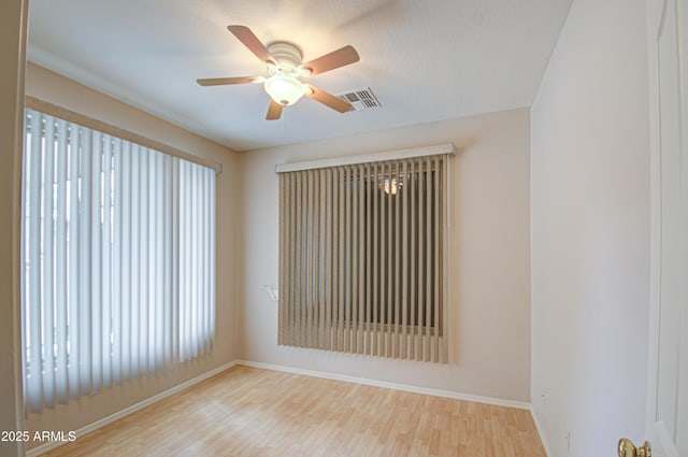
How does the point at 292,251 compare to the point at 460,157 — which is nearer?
the point at 460,157

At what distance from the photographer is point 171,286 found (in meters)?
3.04

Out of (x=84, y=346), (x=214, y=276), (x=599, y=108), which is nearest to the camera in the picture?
(x=599, y=108)

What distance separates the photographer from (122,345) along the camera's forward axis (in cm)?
260

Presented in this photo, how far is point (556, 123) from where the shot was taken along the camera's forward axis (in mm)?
1928

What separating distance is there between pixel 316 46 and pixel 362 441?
276 cm

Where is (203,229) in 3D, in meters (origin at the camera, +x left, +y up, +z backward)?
(1.57, -0.01, -3.45)

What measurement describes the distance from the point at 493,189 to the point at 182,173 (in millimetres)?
3128

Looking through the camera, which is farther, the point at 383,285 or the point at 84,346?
the point at 383,285

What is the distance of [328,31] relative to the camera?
1794mm

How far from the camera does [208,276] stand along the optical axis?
348 cm

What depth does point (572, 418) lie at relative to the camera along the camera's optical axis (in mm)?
1587

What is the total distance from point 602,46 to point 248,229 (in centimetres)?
361

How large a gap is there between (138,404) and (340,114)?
126 inches

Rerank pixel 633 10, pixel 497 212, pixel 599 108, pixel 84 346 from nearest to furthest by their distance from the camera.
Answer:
1. pixel 633 10
2. pixel 599 108
3. pixel 84 346
4. pixel 497 212

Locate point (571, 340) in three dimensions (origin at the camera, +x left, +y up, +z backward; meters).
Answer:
(-1.19, -0.59, -1.61)

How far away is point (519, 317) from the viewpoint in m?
2.74

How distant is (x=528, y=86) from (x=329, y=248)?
2.33 meters

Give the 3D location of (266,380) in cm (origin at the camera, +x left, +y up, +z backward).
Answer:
(86, -168, -340)

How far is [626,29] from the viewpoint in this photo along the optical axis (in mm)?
1039

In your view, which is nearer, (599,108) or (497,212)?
(599,108)

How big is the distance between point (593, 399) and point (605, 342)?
12.0 inches

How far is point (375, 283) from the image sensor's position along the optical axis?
10.6 feet
